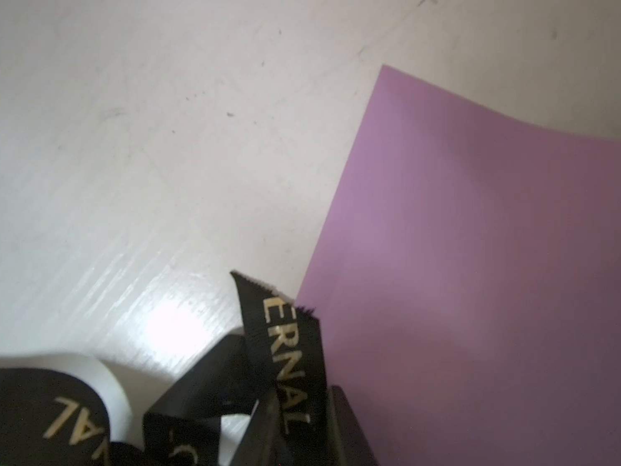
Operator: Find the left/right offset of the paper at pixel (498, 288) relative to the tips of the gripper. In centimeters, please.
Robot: 6.5 cm to the right.
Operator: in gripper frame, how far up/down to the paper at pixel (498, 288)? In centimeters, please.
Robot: Move the gripper 3.3 cm up.
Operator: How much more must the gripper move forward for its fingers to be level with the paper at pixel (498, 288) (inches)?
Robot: That'd be 0.6 in.
